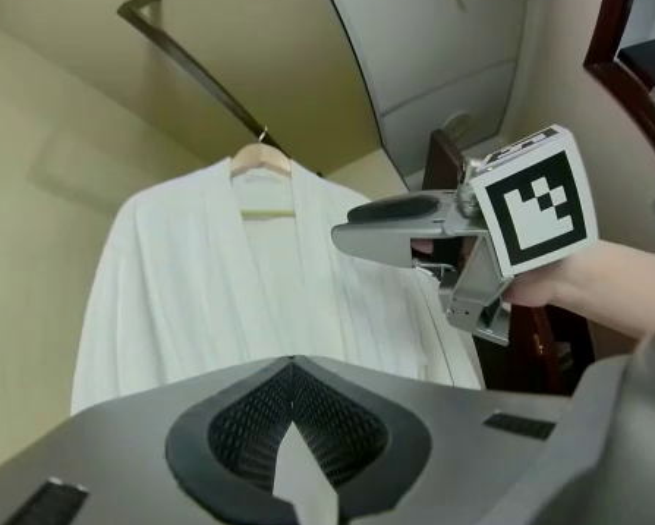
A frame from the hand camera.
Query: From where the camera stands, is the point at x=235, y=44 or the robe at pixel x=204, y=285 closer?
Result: the robe at pixel x=204, y=285
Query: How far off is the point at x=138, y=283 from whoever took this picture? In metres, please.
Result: 0.188 metres
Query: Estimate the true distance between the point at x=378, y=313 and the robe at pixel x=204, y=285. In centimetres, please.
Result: 23.6 centimetres
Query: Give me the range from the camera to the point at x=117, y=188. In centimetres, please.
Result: 30.9 centimetres
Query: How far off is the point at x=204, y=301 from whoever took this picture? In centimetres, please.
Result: 22.0 centimetres
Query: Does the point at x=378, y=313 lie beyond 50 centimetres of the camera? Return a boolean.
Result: false
